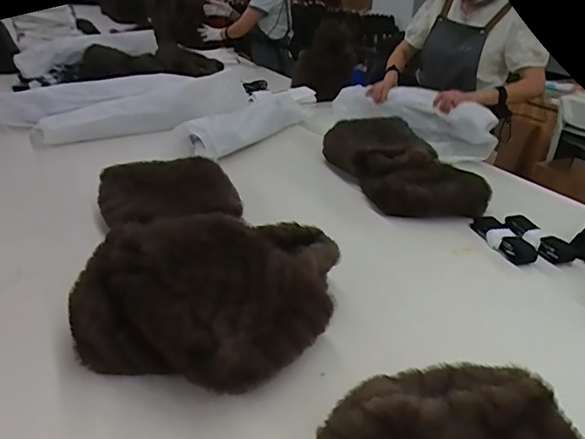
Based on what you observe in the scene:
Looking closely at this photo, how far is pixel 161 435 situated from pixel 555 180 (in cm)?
238.9

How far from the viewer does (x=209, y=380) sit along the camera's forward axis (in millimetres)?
576

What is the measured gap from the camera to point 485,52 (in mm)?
1486

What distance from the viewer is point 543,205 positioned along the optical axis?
1364 millimetres

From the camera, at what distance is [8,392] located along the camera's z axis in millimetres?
630

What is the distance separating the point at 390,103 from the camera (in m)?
1.55

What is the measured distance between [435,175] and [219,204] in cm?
50.9

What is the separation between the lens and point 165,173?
1.02 metres

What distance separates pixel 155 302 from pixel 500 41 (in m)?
1.36

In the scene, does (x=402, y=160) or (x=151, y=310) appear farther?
(x=402, y=160)

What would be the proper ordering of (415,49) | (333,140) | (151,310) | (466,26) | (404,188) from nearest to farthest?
(151,310) < (404,188) < (333,140) < (466,26) < (415,49)

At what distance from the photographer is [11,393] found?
2.060ft

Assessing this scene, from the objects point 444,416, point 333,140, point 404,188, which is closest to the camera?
point 444,416

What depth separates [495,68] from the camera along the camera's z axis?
4.978 feet

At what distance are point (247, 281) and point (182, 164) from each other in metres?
0.51

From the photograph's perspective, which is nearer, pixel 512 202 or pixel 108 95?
pixel 512 202

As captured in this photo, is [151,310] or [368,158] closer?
[151,310]

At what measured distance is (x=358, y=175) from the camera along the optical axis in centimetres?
127.7

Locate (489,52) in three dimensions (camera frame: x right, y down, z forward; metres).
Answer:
(0.622, -0.526, 1.482)

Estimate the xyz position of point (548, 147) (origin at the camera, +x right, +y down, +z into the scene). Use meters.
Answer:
(1.325, -0.370, 2.434)

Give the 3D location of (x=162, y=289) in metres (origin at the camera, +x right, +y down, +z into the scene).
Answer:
(-0.171, 0.091, 0.617)

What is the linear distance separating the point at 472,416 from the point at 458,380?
59mm

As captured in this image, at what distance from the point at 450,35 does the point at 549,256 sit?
912 mm
